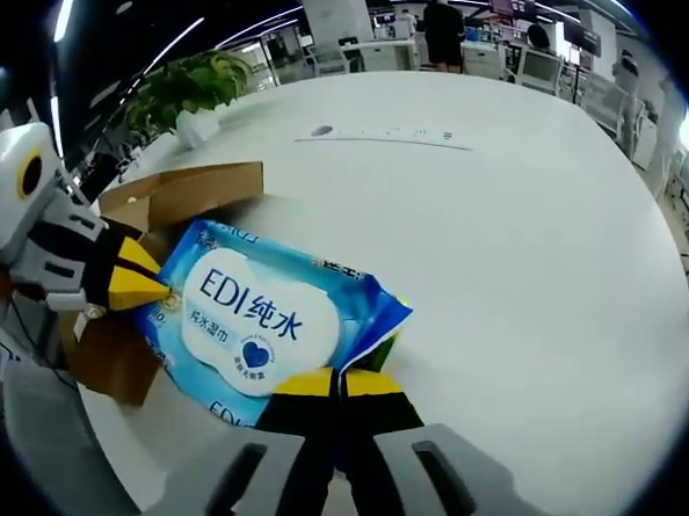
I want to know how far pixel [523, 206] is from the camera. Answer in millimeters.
200 millimeters
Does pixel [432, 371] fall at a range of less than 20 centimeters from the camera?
yes
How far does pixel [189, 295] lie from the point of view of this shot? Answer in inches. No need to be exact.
6 inches
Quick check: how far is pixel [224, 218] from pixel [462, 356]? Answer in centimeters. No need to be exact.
30 centimeters
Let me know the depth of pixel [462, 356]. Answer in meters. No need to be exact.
0.14 meters
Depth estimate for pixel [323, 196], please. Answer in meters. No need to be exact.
0.27 meters
